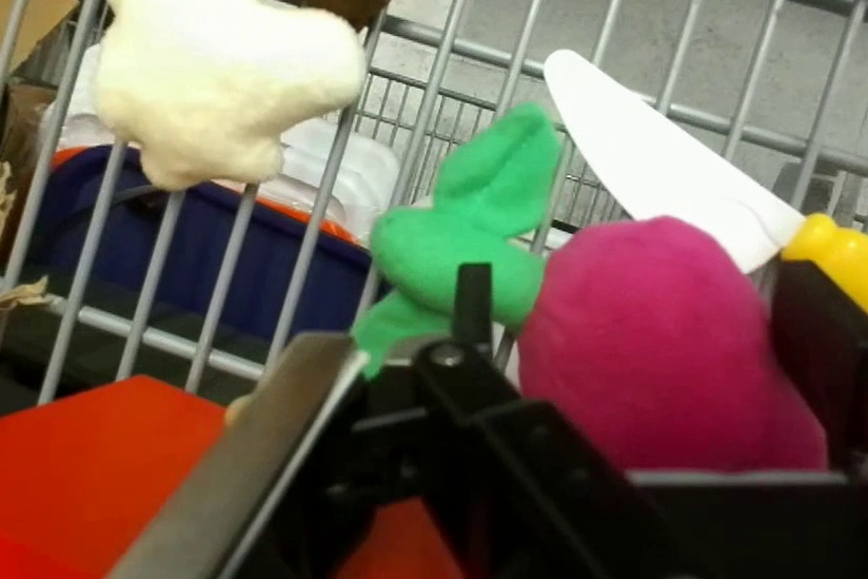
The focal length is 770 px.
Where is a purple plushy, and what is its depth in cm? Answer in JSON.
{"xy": [648, 359], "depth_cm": 16.8}
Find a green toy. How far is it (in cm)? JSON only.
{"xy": [493, 187], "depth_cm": 19.6}
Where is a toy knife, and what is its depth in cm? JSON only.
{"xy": [662, 174], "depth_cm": 19.8}
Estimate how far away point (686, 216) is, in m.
0.198
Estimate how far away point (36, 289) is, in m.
0.221
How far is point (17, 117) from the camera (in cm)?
60.9
